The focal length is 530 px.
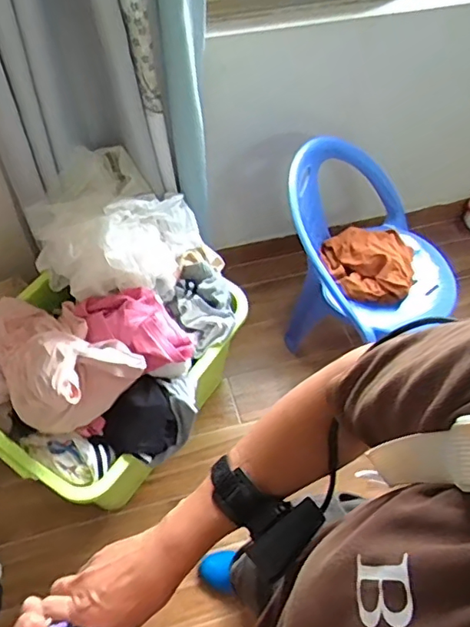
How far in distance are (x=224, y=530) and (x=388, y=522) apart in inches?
7.84

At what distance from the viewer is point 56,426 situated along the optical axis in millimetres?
1076

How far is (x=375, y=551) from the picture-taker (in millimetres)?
253

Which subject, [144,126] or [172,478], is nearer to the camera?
[144,126]

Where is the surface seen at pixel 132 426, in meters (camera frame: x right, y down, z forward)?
(-0.208, 0.229, 1.071)

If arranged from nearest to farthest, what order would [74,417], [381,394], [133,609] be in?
1. [381,394]
2. [133,609]
3. [74,417]

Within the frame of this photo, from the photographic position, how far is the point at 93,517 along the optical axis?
137.2 cm

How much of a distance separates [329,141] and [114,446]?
2.915 feet

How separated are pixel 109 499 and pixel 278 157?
1.087 m

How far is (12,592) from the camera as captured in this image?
126.5cm

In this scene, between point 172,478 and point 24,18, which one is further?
point 172,478

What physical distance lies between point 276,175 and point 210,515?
136.8 centimetres

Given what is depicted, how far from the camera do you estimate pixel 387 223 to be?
1594 millimetres

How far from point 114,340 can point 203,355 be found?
0.702 feet

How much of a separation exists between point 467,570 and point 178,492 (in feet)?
4.282

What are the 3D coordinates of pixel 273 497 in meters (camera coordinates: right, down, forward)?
(0.032, 0.153, 0.441)

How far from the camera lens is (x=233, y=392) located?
1.592 metres

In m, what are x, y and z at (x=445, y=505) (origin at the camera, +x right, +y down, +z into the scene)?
(0.093, 0.085, 0.236)

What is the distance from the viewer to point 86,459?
107.1cm

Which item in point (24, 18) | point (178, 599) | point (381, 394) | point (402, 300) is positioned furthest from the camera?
point (402, 300)

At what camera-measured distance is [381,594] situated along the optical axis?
0.787 feet

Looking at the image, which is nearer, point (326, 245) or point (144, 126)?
point (144, 126)

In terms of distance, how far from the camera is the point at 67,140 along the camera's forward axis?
1.120 m
